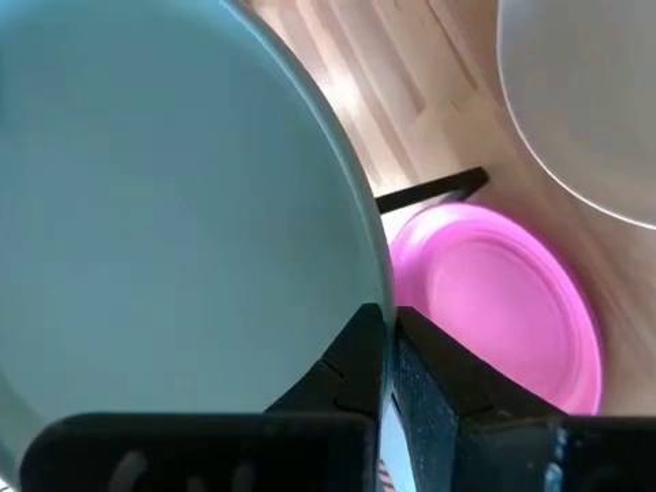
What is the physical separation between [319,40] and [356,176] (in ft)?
1.337

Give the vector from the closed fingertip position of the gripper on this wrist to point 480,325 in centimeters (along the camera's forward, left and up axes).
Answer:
(23.6, -10.5, -4.3)

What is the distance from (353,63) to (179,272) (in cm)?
33.6

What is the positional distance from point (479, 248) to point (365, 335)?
267 millimetres

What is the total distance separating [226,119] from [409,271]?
0.293 m

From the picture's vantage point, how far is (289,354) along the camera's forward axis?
126mm

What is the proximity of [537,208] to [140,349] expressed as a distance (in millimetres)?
247

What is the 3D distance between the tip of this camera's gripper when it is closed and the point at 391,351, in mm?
18

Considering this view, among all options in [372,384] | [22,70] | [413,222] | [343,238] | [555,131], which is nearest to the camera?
[372,384]

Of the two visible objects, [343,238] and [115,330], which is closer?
[343,238]

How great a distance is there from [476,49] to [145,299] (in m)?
0.267

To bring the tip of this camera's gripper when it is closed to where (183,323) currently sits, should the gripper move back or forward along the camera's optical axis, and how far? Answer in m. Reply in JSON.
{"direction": "forward", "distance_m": 0.034}

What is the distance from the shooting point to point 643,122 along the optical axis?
8.57 inches

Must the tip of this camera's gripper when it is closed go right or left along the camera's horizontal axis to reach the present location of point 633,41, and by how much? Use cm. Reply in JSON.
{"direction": "right", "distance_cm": 13.8}

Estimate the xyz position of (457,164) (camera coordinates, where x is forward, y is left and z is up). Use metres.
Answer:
(0.334, -0.099, 0.062)

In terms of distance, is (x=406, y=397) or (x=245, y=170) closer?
(x=406, y=397)

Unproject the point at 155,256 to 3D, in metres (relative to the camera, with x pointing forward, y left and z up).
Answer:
(0.140, 0.053, -0.003)

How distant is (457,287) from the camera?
35.9 centimetres

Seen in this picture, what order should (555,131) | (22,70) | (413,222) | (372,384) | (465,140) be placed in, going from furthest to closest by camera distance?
(413,222), (465,140), (555,131), (22,70), (372,384)

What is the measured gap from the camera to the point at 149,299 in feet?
0.478

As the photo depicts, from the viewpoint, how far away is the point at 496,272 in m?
0.320

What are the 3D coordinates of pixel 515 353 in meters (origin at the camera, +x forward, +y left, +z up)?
(0.320, -0.140, -0.080)

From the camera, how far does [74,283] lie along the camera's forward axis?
155 mm

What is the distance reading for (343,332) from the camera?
0.088m

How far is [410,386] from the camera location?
3.23 inches

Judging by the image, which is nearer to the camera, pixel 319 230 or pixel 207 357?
pixel 319 230

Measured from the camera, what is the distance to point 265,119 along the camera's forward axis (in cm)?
10.8
